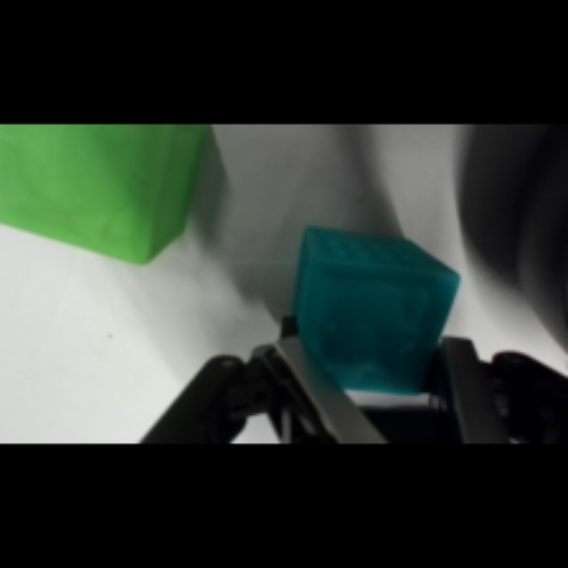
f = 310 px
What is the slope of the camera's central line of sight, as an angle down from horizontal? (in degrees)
70
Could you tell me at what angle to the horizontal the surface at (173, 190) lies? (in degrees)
89
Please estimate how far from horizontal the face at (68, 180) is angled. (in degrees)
3
